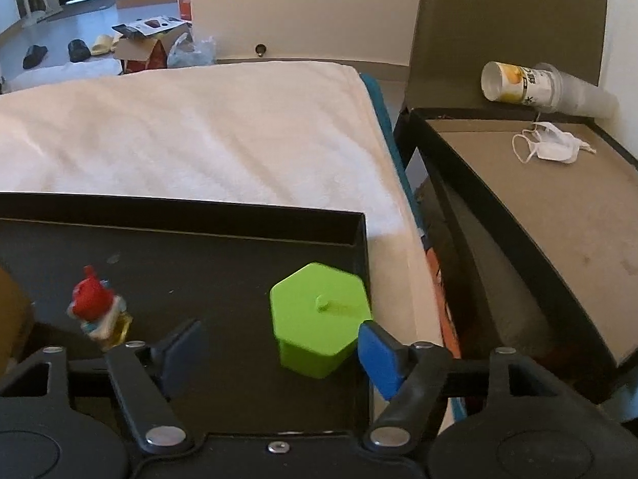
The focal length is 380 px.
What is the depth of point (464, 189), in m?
0.332
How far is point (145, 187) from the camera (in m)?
0.319
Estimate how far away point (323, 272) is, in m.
0.205
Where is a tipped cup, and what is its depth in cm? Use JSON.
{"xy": [524, 86], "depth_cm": 42.6}
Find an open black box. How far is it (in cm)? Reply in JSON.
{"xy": [550, 214], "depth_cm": 32.6}
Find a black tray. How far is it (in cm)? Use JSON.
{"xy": [166, 209], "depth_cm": 27.1}
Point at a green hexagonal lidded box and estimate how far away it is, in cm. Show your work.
Location: (320, 317)
Opposite edges: (273, 331), (369, 307)
Size in pixels = √((369 − 273)² + (331 − 307)²) = 99 px
True size ≈ 5.1 cm
Depth = focal length × true size / size in pixels = 380 × 5.1 / 99 = 19.6 cm
